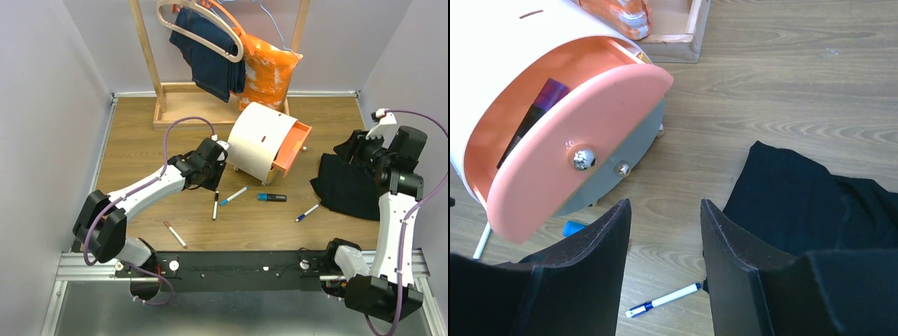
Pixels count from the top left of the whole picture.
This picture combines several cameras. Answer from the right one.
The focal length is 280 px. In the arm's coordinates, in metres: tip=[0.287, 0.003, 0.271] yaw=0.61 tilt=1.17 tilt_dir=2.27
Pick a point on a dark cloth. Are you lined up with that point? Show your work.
Dark cloth: pixel (814, 203)
Going straight down, the gripper lands at: (713, 233)
Error right in the image ≈ 0.132 m
Error up in the image ≈ 0.032 m
Image right, in the arm's axes = (cos(yaw), sin(yaw)) = (cos(0.61), sin(0.61)) = (0.820, 0.573)
Image up, in the arm's axes = (-sin(yaw), cos(yaw)) = (-0.573, 0.820)
Move = error right × image right + error up × image up = 0.132 × (0.820, 0.573) + 0.032 × (-0.573, 0.820) = (0.090, 0.102) m
New position = tip + move = (0.287, 0.003) + (0.090, 0.102) = (0.377, 0.105) m
Length of the move = √(0.090² + 0.102²) = 0.136 m
Lined up (within 0.02 m)? 0.136 ≥ 0.02, so no
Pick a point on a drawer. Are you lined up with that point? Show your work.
Drawer: pixel (569, 150)
Going straight down, the gripper lands at: (713, 233)
Error right in the image ≈ -0.092 m
Error up in the image ≈ 0.056 m
Image right, in the arm's axes = (cos(yaw), sin(yaw)) = (cos(0.61), sin(0.61)) = (0.820, 0.573)
Image up, in the arm's axes = (-sin(yaw), cos(yaw)) = (-0.573, 0.820)
Move = error right × image right + error up × image up = -0.092 × (0.820, 0.573) + 0.056 × (-0.573, 0.820) = (-0.108, -0.007) m
New position = tip + move = (0.287, 0.003) + (-0.108, -0.007) = (0.179, -0.004) m
Length of the move = √((-0.108)² + (-0.007)²) = 0.108 m
Lined up (within 0.02 m)? 0.108 ≥ 0.02, so no
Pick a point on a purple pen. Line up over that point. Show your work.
Purple pen: pixel (552, 93)
Going straight down, the gripper lands at: (713, 233)
Error right in the image ≈ -0.133 m
Error up in the image ≈ 0.128 m
Image right, in the arm's axes = (cos(yaw), sin(yaw)) = (cos(0.61), sin(0.61)) = (0.820, 0.573)
Image up, in the arm's axes = (-sin(yaw), cos(yaw)) = (-0.573, 0.820)
Move = error right × image right + error up × image up = -0.133 × (0.820, 0.573) + 0.128 × (-0.573, 0.820) = (-0.182, 0.029) m
New position = tip + move = (0.287, 0.003) + (-0.182, 0.029) = (0.105, 0.032) m
Length of the move = √((-0.182)² + 0.029²) = 0.184 m
Lined up before moving (within 0.02 m)? 0.184 ≥ 0.02, so no
